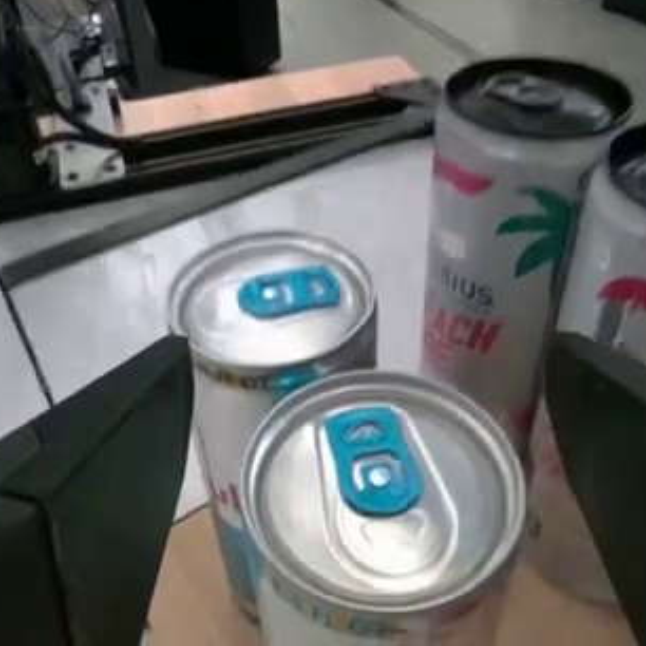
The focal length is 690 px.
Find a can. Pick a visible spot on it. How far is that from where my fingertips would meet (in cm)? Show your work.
Where the fingertips would meet: at (367, 381), depth ≈ 10.9 cm
Can: at (383, 467), depth ≈ 12.8 cm
Ahead = object depth - fingertip depth = 12.8 - 10.9 = 1.9 cm
Right of the fingertips ≈ 0.5 cm
Down from the fingertips ≈ 1.9 cm
Total distance = √(ahead² + right² + down²) = √(1.9² + 0.5² + 1.9²) = 2.7 cm
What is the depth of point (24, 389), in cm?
39.0
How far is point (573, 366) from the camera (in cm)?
9.6
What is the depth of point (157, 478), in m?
0.086
